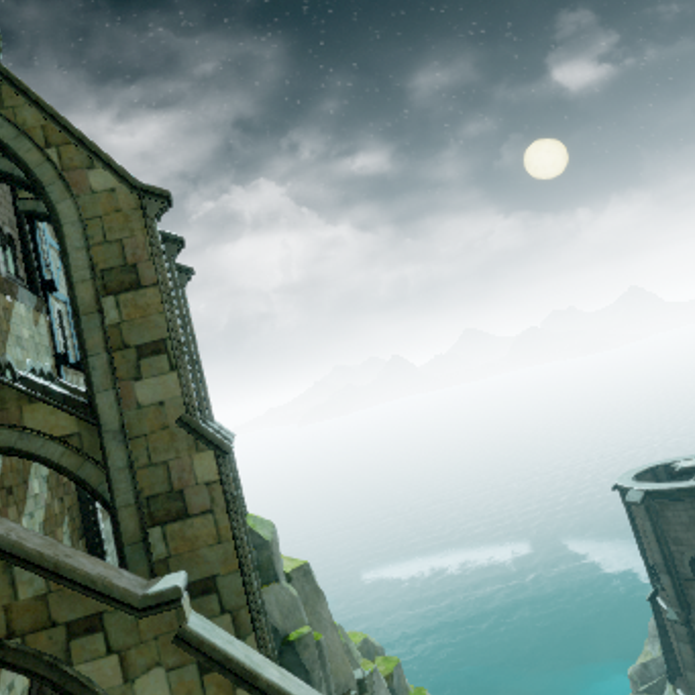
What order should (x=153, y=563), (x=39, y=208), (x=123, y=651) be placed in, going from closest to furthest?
1. (x=123, y=651)
2. (x=153, y=563)
3. (x=39, y=208)

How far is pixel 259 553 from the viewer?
22.7 meters

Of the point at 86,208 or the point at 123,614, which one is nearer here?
the point at 123,614

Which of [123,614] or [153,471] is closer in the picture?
[123,614]

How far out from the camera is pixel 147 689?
10486 mm

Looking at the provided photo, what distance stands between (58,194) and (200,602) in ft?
32.7

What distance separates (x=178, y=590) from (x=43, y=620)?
7.04ft

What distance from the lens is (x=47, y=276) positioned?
78.2 feet

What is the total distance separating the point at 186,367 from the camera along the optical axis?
50.0 ft

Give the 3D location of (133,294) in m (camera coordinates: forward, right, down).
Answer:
(15.04, -5.19, -1.32)

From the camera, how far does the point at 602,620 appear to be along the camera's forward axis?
265 ft

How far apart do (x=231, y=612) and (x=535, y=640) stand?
75644 millimetres

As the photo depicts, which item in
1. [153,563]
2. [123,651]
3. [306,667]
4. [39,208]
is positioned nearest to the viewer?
[123,651]

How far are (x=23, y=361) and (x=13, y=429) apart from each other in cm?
553

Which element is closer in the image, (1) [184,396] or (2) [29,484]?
(1) [184,396]

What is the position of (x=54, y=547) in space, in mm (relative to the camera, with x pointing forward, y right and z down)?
(10765, -4922, 3238)

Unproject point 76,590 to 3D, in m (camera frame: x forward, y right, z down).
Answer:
(10.32, -4.32, 3.73)

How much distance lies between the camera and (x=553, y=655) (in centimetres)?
7265

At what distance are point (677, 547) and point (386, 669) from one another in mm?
15261

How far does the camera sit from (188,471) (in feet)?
49.0

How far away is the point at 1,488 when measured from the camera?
51.2ft

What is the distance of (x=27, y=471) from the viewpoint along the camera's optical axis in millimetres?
17723

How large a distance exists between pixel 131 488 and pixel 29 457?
2448 mm
